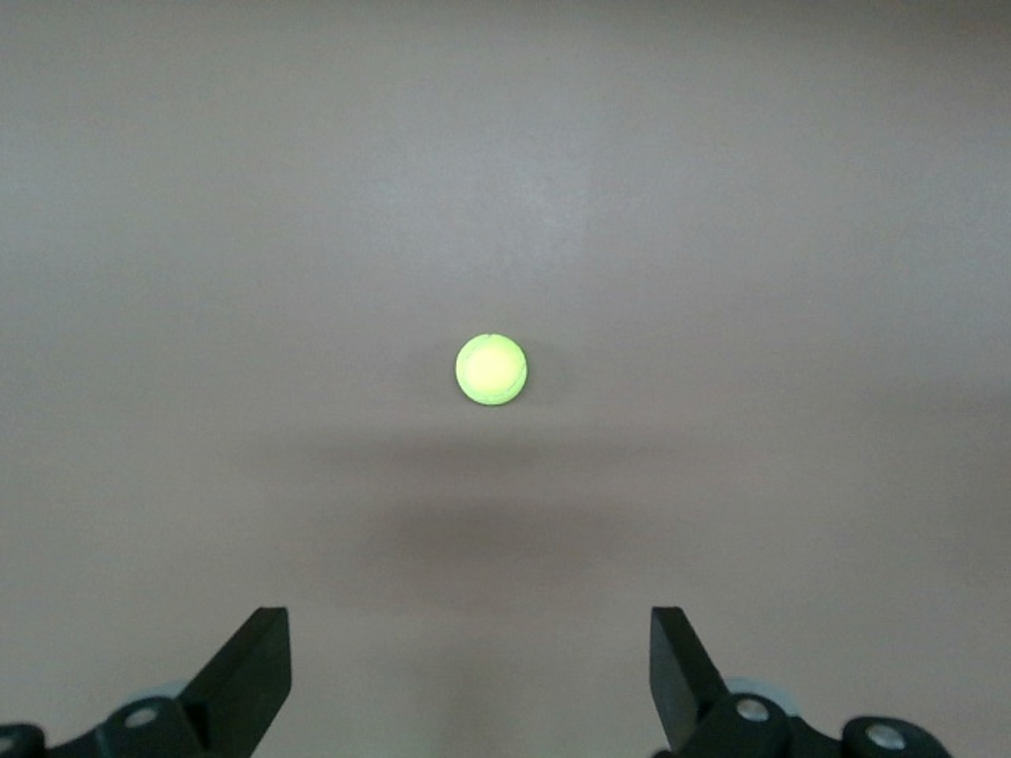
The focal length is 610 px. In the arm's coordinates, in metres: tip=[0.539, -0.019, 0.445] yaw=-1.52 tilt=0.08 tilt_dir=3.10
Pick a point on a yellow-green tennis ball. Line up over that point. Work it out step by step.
Yellow-green tennis ball: at (490, 362)
Going straight down, the gripper lands at: (502, 380)
Gap right in the image ≈ -0.010 m
Gap up in the image ≈ 0.017 m
Image right, in the arm's axes = (cos(yaw), sin(yaw)) = (cos(-1.52), sin(-1.52)) = (0.051, -0.999)
Image up, in the arm's axes = (-sin(yaw), cos(yaw)) = (0.999, 0.051)
Move = gap right × image right + gap up × image up = -0.010 × (0.051, -0.999) + 0.017 × (0.999, 0.051) = (0.016, 0.011) m
Target = tip + move = (0.539, -0.019) + (0.016, 0.011) = (0.555, -0.008) m
Length of the move = √(0.016² + 0.011²) = 0.019 m
Already lined up (within 0.02 m)? 0.019 < 0.02, so yes
